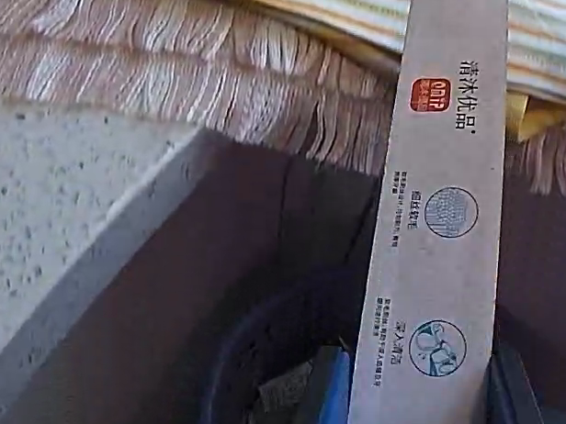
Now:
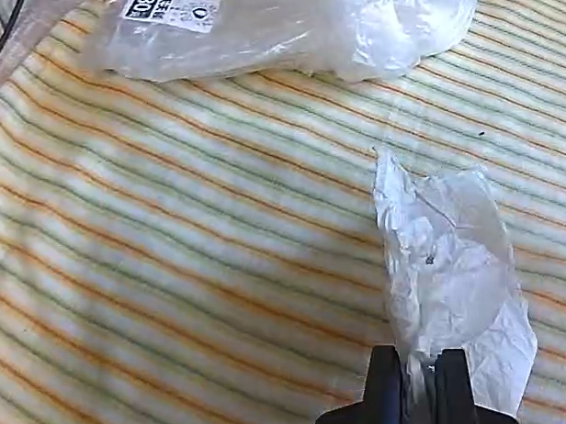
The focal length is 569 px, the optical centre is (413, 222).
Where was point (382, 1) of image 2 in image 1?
out of view
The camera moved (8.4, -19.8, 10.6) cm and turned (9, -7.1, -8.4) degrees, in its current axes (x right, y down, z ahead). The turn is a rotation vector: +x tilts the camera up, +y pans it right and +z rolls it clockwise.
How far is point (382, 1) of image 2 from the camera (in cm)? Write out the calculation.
Same point in image 1: out of view, so can't triangulate
Estimated depth ≈ 19.6 cm
